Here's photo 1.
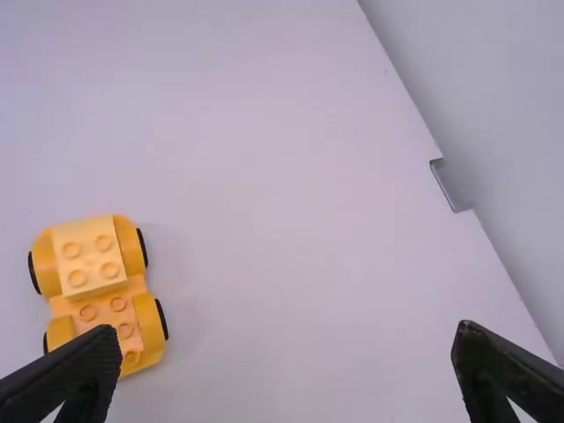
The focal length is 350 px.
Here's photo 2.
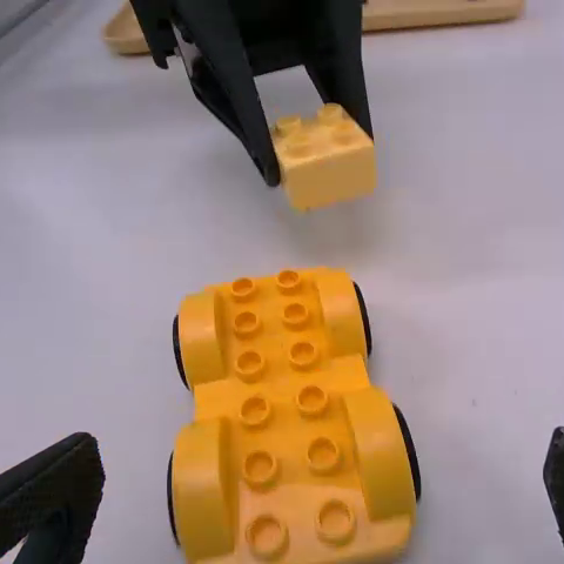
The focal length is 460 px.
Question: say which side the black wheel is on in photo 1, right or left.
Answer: left

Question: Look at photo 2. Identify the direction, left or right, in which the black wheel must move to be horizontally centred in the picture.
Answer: left

